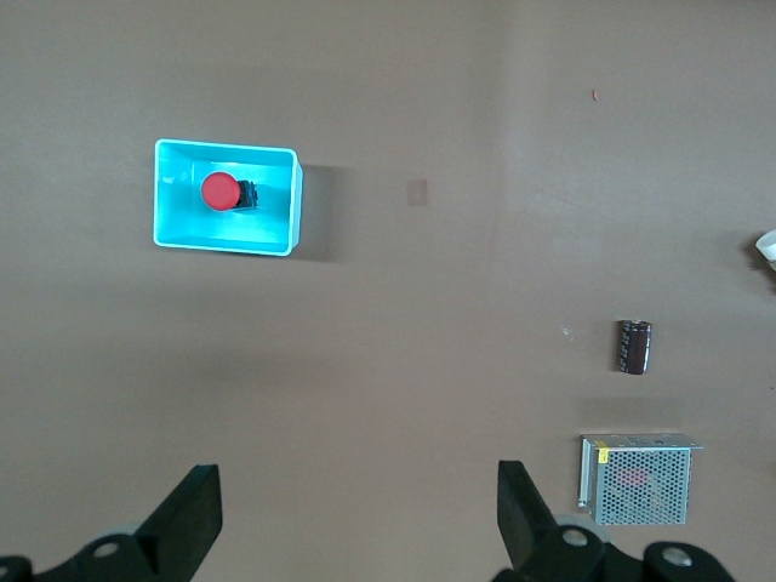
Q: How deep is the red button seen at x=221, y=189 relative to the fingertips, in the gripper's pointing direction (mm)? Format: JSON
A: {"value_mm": 316}
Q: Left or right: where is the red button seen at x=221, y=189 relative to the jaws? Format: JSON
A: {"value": "left"}
